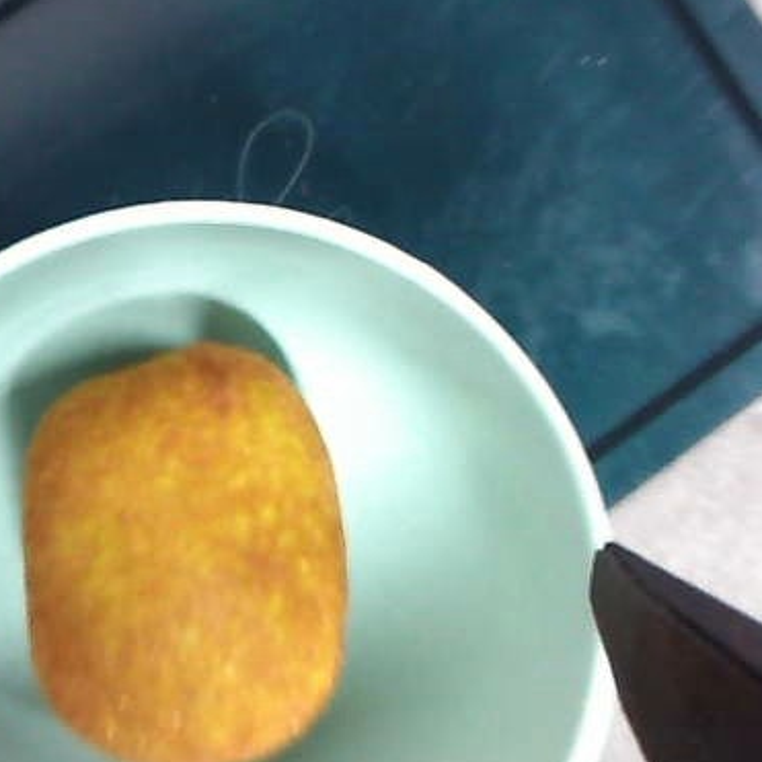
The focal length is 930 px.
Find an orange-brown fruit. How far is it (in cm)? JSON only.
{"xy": [185, 557], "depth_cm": 14.3}
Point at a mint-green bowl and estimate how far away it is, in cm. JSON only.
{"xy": [463, 475], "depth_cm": 16.9}
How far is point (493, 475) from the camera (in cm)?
15.8
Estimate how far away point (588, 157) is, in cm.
19.7
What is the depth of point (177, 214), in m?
0.135
